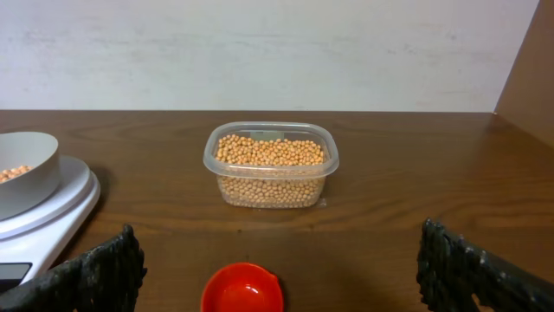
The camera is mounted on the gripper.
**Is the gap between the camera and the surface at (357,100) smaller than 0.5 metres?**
No

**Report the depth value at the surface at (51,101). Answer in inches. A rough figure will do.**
22 inches

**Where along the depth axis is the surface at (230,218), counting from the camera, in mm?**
334 millimetres

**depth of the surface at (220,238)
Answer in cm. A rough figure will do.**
31 centimetres

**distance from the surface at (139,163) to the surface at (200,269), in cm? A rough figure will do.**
22 centimetres

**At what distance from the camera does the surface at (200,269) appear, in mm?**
274 millimetres

